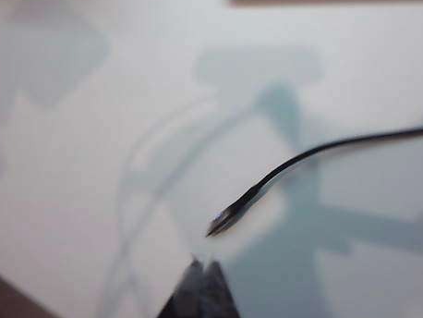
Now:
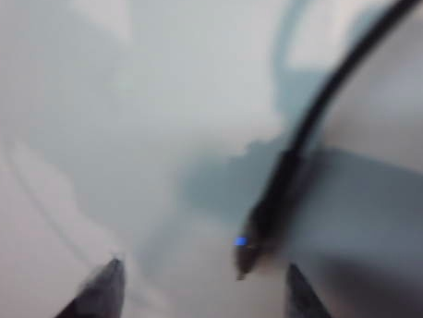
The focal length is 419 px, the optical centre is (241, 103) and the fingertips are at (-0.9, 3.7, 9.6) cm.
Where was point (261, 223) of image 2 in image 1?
[232, 209]
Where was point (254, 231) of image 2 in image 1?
[226, 213]
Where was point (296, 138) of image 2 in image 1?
[263, 179]
